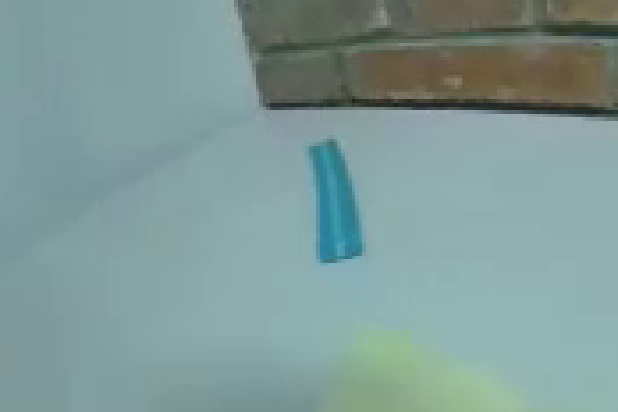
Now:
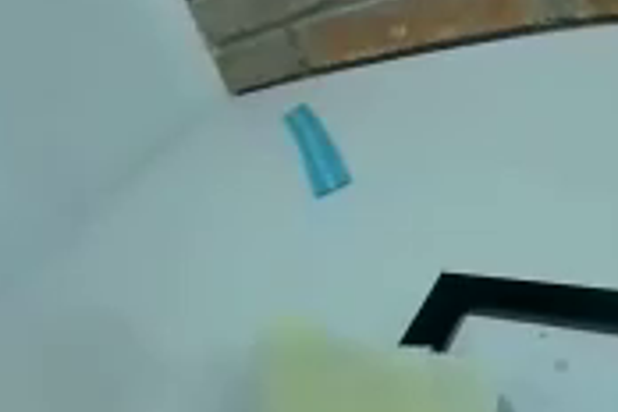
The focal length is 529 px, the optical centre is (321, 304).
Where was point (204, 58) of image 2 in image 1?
[243, 61]
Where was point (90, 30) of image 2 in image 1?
[125, 10]
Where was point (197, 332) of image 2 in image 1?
[146, 403]
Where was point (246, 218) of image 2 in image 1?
[238, 267]
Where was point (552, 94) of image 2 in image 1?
[607, 199]
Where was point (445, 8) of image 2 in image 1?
[508, 68]
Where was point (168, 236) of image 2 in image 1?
[151, 263]
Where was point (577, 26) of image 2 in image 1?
out of view
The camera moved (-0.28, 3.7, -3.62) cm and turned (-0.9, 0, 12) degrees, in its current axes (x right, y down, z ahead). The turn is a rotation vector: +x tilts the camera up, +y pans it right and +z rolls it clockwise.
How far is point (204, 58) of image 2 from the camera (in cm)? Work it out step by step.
Match in image 1: (243, 61)
Lens distortion: too large to triangulate
Estimated depth ≈ 54.1 cm
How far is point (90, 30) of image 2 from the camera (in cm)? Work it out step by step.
Match in image 1: (125, 10)
Lens distortion: too large to triangulate
Estimated depth ≈ 43.8 cm
